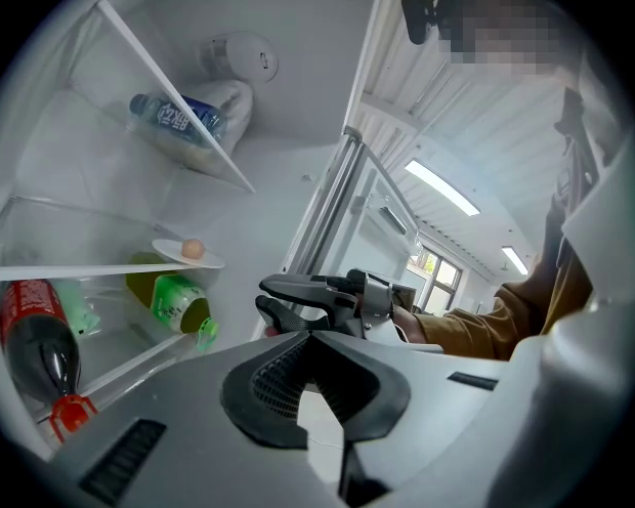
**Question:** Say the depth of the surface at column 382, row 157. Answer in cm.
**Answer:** 198.5 cm

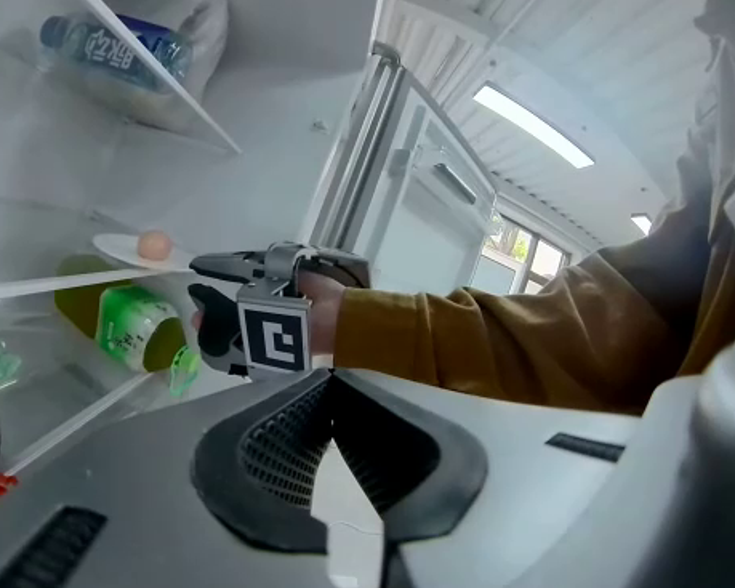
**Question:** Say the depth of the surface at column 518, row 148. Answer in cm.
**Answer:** 227.9 cm

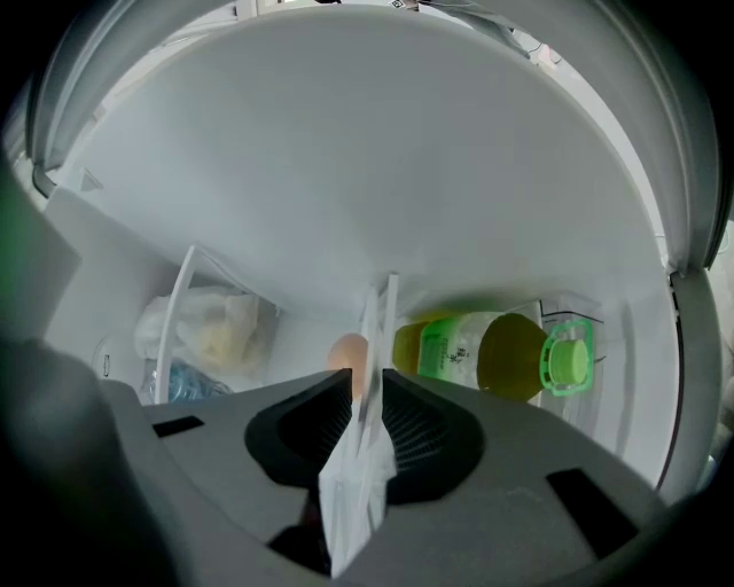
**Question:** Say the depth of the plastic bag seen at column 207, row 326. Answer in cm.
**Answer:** 20.3 cm

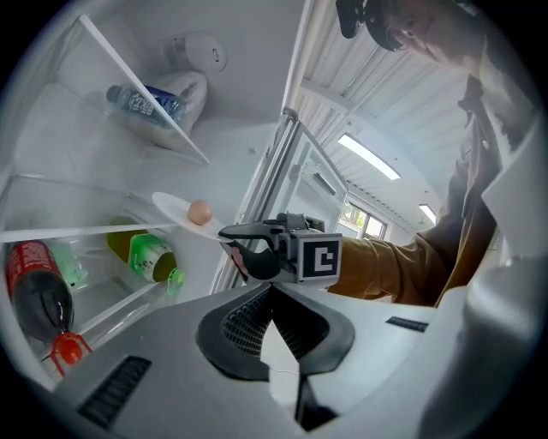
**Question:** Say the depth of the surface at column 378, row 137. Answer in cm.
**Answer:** 146.4 cm

